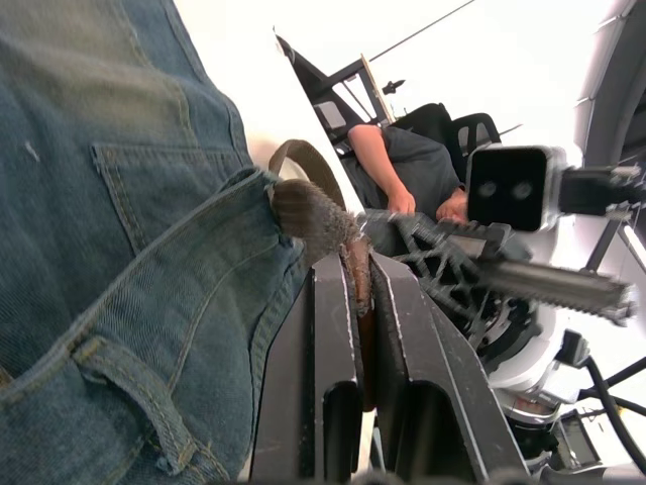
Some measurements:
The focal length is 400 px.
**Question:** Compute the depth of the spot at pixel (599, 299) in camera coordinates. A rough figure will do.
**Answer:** In this image, the depth of the spot at pixel (599, 299) is roughly 129 millimeters.

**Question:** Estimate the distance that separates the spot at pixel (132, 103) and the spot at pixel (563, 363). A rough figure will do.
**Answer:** Going straight from the spot at pixel (132, 103) to the spot at pixel (563, 363) covers 271 millimeters.

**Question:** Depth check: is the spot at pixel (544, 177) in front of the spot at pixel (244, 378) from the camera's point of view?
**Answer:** yes

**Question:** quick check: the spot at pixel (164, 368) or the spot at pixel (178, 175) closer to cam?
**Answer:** Between the spot at pixel (164, 368) and the spot at pixel (178, 175), the one that comes first in depth is the spot at pixel (164, 368).

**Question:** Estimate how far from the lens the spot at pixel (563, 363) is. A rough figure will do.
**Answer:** Measured from the camera, the spot at pixel (563, 363) is 202 millimeters away.

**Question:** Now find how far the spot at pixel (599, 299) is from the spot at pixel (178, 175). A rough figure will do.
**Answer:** In the real scene, the spot at pixel (178, 175) and the spot at pixel (599, 299) are separated by 209 millimeters, point to point.

